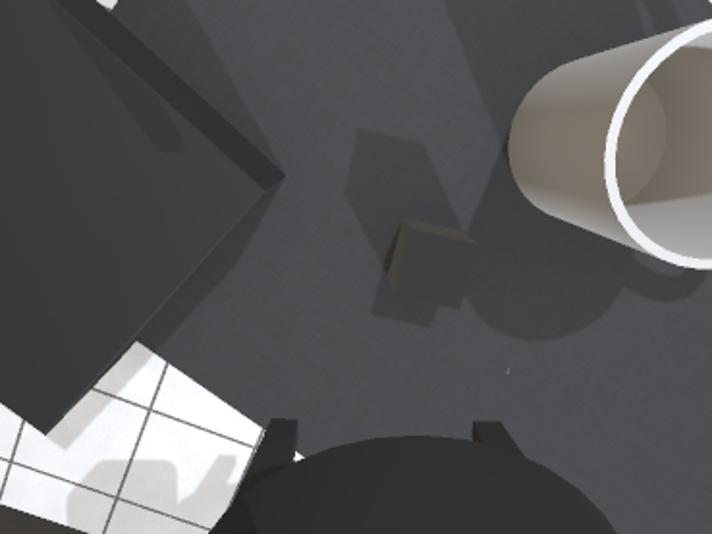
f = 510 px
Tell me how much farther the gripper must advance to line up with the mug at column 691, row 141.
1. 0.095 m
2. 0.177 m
1. 0.095 m

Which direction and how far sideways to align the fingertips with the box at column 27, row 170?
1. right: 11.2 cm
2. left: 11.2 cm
2. left: 11.2 cm

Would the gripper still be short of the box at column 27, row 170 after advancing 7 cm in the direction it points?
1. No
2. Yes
1. No

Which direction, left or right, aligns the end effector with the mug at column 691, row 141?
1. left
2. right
2. right

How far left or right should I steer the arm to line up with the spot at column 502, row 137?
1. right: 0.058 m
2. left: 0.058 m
1. right: 0.058 m

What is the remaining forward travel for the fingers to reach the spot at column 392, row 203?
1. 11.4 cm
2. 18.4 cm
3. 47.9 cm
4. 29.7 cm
1. 11.4 cm

